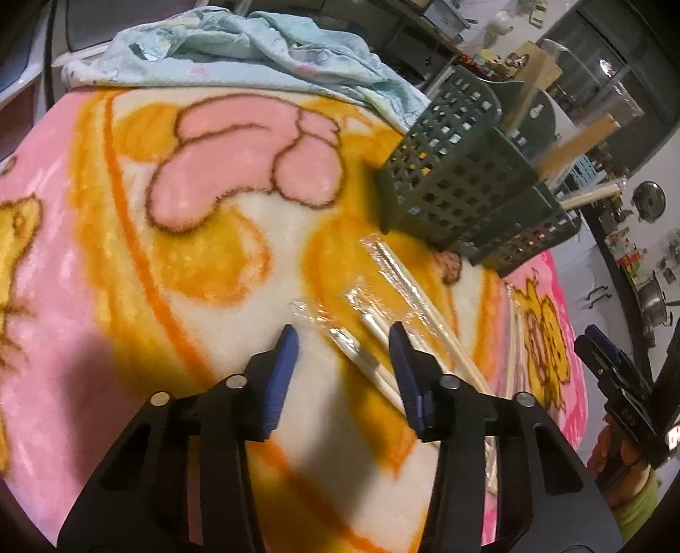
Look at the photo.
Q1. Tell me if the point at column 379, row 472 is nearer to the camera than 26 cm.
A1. Yes

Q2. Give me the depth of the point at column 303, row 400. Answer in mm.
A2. Looking through the camera, the point at column 303, row 400 is about 108 mm away.

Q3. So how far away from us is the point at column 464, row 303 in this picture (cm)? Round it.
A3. The point at column 464, row 303 appears at a camera distance of 20 cm.

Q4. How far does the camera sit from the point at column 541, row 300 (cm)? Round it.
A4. From the viewpoint of this photo, the point at column 541, row 300 is 31 cm away.

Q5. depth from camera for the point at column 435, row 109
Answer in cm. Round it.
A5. The range from the camera to the point at column 435, row 109 is 15 cm.

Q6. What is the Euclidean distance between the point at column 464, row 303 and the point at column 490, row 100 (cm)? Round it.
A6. The distance separating the point at column 464, row 303 and the point at column 490, row 100 is roughly 15 cm.

